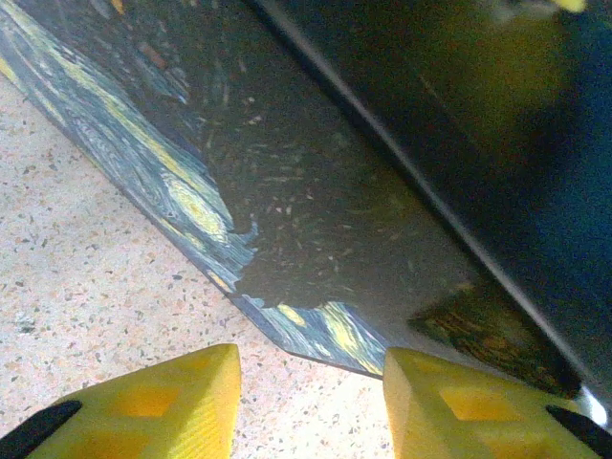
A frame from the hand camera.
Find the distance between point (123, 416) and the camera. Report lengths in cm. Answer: Approx. 6.0 centimetres.
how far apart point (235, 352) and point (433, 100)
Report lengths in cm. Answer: Approx. 6.9 centimetres.
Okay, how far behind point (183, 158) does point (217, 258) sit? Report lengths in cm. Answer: Approx. 5.9 centimetres.
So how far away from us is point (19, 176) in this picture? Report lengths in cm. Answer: Approx. 18.8 centimetres.
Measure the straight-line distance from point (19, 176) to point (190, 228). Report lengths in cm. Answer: Approx. 10.5 centimetres.
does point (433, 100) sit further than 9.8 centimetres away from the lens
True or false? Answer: False.
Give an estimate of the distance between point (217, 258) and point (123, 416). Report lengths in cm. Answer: Approx. 10.7 centimetres.
